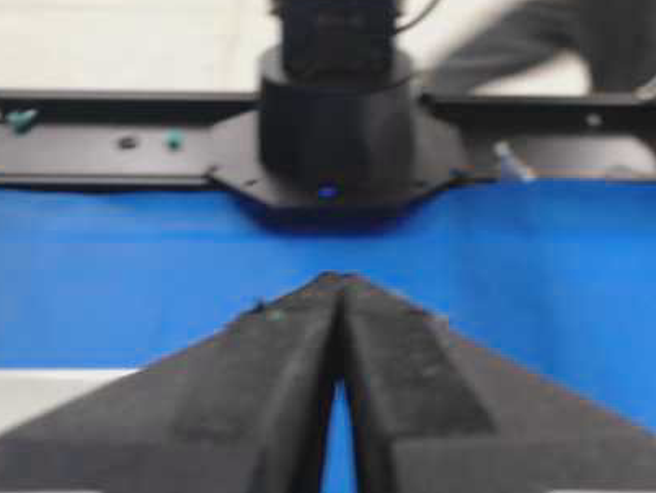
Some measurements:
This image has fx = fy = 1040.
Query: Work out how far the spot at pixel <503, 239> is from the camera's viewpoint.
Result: 29.1 inches
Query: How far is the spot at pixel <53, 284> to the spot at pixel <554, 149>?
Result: 16.7 inches
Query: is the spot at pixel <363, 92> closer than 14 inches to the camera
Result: no
